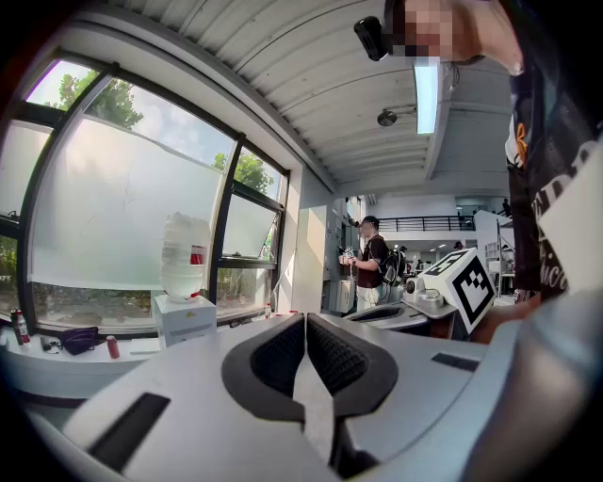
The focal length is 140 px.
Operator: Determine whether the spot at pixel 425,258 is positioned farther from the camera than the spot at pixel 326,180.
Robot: yes
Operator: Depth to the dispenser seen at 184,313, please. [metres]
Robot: around 0.5 m
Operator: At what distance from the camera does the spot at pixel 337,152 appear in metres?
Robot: around 2.1 m
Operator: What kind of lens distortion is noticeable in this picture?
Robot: Fisheye distortion, with dark corners
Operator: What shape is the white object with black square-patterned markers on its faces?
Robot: It is shaped like a cube.
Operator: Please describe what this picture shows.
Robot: A fisheye view past a gripper with black textured fingers shows a bright room with large windows, a big clear water bottle on a white stand, a marker-covered cube and people in dark shirts.
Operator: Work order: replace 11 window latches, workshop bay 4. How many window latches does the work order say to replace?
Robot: 11 window latches
